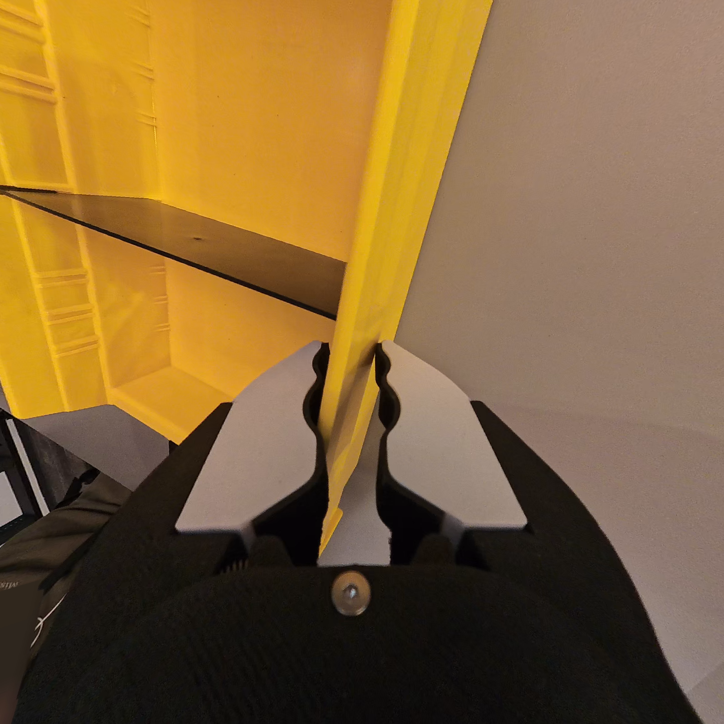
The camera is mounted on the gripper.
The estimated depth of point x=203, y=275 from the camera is 22.0 cm.
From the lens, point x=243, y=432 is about 8.4 cm away.
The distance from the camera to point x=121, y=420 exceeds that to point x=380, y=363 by 24.0 cm.
